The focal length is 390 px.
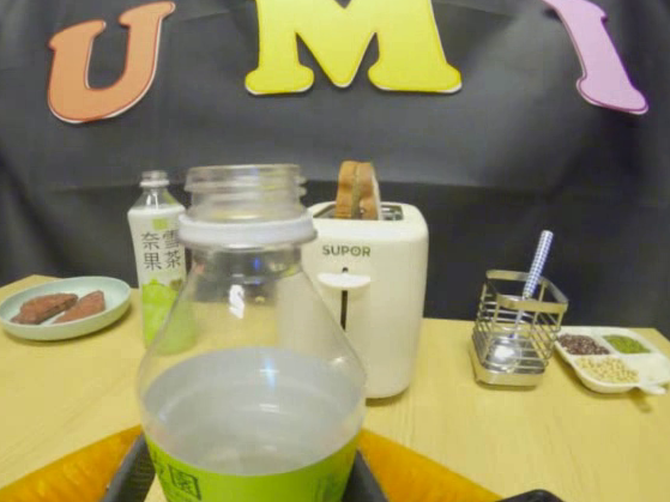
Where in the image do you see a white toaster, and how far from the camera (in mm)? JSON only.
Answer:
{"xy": [374, 302], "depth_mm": 305}

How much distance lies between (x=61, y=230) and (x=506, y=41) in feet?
2.98

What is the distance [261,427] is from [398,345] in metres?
0.24

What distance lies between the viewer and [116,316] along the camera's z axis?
1.414ft

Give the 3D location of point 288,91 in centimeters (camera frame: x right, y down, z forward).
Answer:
(-5.8, -27.8, 53.9)

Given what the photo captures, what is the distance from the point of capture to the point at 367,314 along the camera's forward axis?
0.31 metres

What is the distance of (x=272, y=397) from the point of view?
89mm

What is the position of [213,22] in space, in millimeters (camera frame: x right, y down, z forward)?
(-175, -460, 529)

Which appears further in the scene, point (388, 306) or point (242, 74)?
point (242, 74)

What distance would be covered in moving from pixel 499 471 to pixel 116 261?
0.69m

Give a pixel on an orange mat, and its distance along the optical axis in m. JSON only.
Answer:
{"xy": [64, 481], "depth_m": 0.075}

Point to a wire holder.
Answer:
[514, 331]

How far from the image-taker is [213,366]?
0.294 ft

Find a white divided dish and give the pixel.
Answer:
[614, 357]

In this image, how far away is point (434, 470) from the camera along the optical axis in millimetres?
108

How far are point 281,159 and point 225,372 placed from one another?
514mm

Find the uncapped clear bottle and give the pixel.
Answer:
(248,404)

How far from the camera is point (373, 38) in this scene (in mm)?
513

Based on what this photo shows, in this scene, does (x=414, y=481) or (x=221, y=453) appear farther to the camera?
(x=414, y=481)

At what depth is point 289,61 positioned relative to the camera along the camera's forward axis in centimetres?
52.8

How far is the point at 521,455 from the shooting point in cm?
23.7

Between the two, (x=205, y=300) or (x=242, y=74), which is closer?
(x=205, y=300)
